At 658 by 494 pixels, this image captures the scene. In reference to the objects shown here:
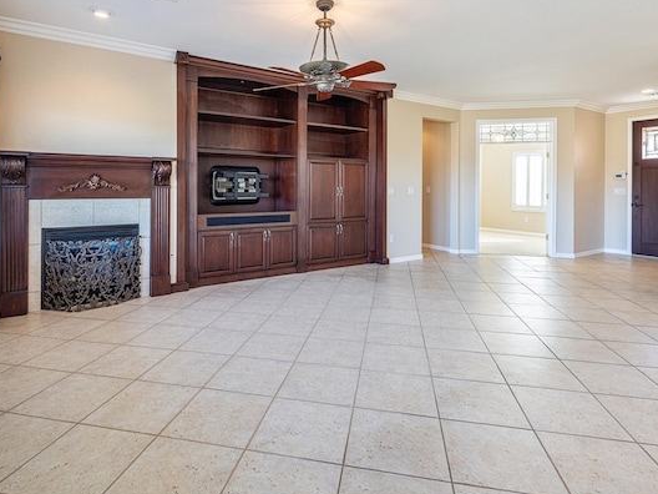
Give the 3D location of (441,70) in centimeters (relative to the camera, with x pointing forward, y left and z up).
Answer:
(567, -145, 227)

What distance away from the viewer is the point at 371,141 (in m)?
6.76

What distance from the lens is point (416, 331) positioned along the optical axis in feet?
12.0

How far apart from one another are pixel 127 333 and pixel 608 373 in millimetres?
3414

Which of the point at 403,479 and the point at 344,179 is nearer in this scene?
the point at 403,479

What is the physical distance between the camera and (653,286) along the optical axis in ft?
18.0

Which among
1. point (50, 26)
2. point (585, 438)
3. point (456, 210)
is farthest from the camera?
point (456, 210)

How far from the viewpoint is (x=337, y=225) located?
653cm

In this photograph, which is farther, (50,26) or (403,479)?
(50,26)

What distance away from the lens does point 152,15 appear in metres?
3.85

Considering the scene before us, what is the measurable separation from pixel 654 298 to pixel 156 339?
5.03 m

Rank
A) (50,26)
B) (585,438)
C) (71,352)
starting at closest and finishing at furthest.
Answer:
(585,438), (71,352), (50,26)

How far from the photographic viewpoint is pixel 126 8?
3.70 meters

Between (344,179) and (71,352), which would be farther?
(344,179)

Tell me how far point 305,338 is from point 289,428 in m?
1.30

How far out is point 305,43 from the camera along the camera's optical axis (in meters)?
4.57

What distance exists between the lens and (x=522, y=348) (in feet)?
10.7

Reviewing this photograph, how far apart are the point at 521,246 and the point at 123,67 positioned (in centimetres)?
807

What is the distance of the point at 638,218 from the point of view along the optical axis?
811cm

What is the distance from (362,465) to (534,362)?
170 cm

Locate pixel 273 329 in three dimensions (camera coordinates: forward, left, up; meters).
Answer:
(3.62, 0.46, -0.68)

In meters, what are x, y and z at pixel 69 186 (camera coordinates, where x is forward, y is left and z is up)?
(4.11, 2.50, 0.58)

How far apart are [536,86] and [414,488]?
21.3ft
